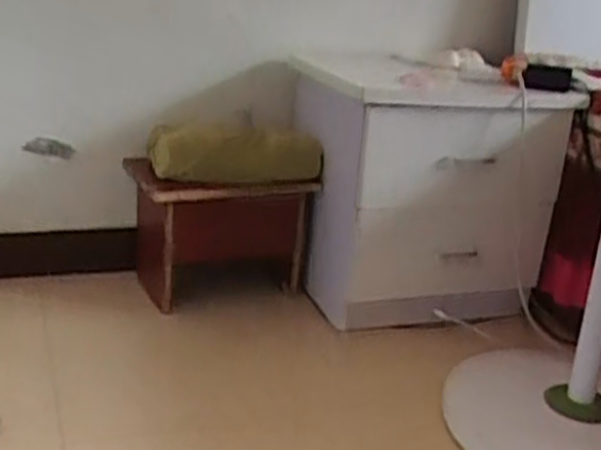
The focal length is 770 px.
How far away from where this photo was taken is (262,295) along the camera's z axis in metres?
1.54

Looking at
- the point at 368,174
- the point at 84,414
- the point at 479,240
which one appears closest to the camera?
the point at 84,414

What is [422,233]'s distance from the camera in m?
1.45

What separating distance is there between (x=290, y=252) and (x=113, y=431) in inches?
21.28

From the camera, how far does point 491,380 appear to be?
1292 mm

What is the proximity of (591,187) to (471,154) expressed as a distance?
252 mm

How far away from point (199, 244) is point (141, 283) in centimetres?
21.5

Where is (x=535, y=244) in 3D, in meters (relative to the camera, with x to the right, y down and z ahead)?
(0.469, 0.040, 1.537)

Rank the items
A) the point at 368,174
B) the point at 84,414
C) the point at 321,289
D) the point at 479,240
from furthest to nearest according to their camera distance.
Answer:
the point at 321,289 > the point at 479,240 > the point at 368,174 > the point at 84,414

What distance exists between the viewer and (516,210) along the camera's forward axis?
1.49 metres

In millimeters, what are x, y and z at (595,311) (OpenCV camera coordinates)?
(445, 130, 1158)

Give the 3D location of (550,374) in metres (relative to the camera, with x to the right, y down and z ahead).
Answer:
(0.419, 0.251, 1.286)

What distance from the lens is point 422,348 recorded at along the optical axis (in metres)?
1.37

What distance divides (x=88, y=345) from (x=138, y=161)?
20.40 inches

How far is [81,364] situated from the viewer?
4.227 feet

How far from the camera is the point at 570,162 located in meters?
1.46

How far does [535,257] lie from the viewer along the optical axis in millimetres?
1544

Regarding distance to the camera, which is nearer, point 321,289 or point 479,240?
point 479,240

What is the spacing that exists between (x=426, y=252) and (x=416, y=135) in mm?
265

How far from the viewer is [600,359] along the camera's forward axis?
1189mm

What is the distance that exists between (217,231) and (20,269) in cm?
46.3

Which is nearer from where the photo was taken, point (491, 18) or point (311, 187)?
point (311, 187)

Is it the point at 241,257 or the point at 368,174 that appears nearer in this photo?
the point at 368,174
